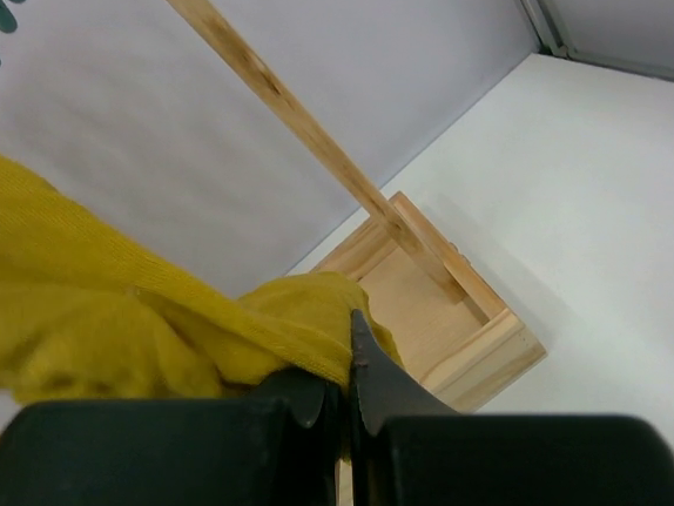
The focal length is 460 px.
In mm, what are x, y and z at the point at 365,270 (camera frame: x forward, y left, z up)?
(532, -33, -21)

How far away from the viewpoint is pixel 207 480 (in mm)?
31

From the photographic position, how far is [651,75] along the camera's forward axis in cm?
44.8

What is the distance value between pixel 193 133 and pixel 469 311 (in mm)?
397

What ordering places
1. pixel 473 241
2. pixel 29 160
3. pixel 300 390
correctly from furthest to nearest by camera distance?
pixel 29 160, pixel 473 241, pixel 300 390

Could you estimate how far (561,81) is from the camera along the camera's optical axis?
1.720 feet

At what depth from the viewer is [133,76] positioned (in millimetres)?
530

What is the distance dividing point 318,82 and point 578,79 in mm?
303

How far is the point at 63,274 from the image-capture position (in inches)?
3.79

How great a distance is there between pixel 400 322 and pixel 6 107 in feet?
1.62

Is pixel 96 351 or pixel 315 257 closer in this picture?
pixel 96 351

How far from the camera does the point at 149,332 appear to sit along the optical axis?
0.10m

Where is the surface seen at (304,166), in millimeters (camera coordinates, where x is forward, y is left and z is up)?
(633, 44, 119)

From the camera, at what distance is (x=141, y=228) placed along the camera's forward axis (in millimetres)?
619

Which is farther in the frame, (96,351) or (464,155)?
(464,155)

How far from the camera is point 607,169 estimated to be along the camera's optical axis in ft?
1.33

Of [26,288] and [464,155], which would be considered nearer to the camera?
[26,288]

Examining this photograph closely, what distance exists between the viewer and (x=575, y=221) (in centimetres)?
39.5

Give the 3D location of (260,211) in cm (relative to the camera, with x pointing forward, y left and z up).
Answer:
(64.9, 10.8, 5.8)

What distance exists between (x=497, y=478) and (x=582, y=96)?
54.9 centimetres

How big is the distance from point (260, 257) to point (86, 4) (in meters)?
0.37

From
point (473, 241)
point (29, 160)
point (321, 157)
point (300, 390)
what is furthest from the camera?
point (29, 160)

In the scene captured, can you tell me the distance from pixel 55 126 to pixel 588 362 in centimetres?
59.3
